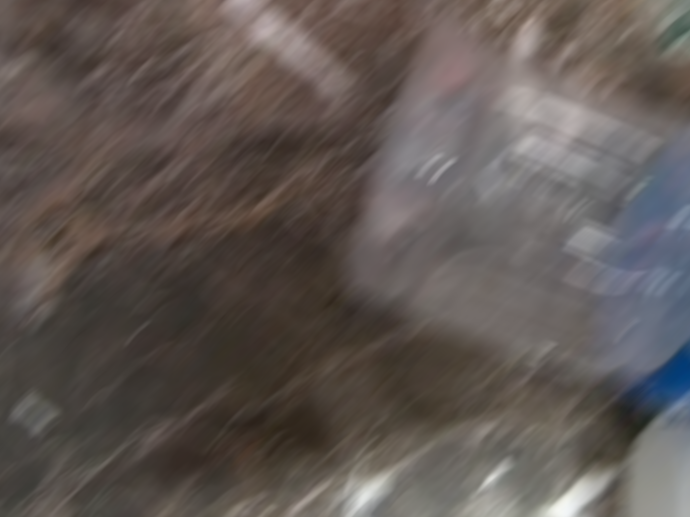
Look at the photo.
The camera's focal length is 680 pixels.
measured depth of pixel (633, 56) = 201 mm
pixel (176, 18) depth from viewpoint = 193 mm
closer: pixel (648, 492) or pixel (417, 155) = pixel (417, 155)
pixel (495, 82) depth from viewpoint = 133 mm
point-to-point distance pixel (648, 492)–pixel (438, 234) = 92 mm
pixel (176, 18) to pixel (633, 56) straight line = 135 mm
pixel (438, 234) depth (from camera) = 134 mm
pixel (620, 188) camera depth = 132 mm
